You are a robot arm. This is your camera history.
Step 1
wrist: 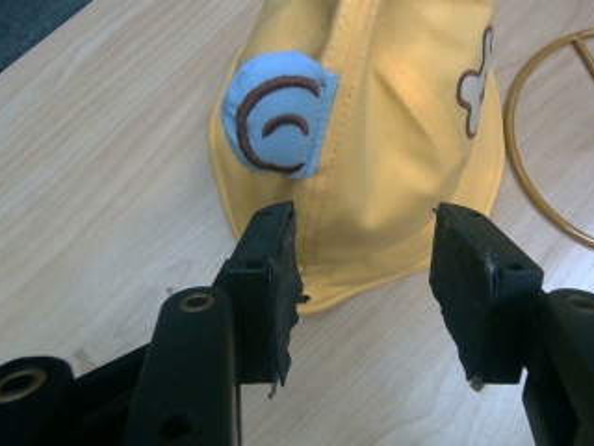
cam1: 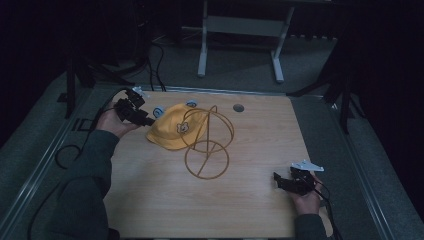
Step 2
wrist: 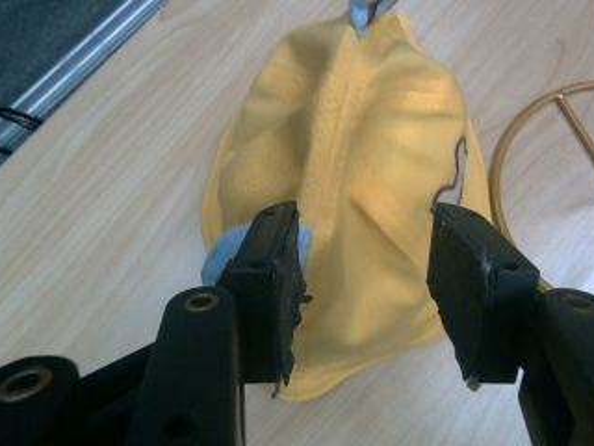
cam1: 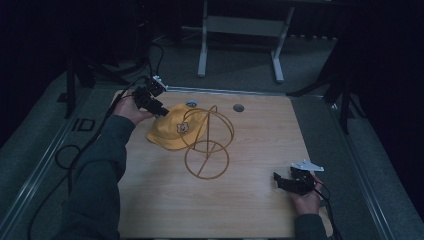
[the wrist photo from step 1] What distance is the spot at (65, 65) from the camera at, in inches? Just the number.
11.6
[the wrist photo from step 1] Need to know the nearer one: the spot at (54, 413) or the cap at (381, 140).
spot at (54, 413)
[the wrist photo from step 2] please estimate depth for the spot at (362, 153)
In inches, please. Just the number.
6.5
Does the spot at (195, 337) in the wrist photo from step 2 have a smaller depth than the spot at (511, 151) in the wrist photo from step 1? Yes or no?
yes
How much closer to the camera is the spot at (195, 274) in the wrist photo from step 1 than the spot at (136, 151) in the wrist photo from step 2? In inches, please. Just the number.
1.9
